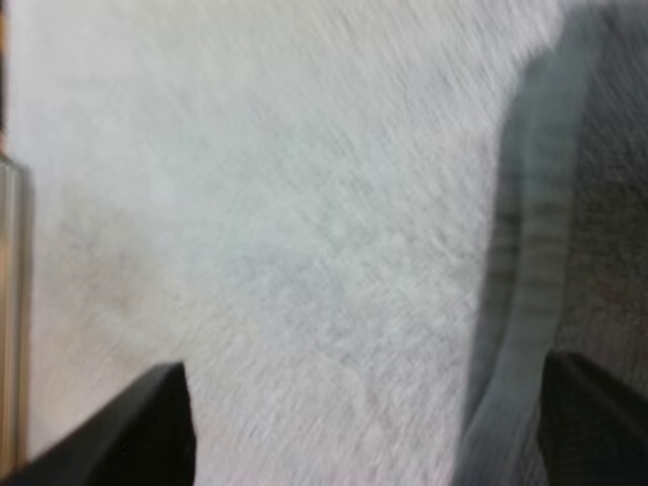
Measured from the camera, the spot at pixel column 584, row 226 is 0.173 metres away.
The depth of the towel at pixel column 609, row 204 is 0.168 metres.
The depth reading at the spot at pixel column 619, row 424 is 0.110 metres.
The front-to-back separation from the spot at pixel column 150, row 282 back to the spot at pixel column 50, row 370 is 0.128 metres.
